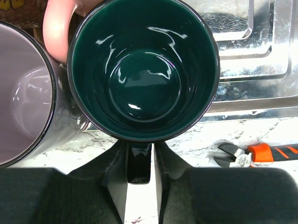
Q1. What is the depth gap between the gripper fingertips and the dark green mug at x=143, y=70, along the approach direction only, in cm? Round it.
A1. approximately 4 cm

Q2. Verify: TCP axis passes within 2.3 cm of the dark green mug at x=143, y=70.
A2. no

